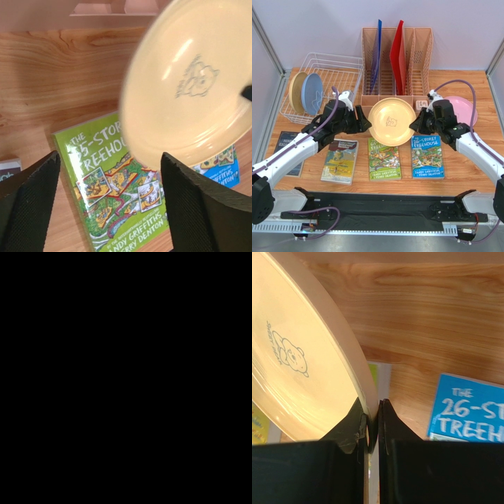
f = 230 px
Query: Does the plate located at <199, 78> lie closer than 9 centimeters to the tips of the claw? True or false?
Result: false
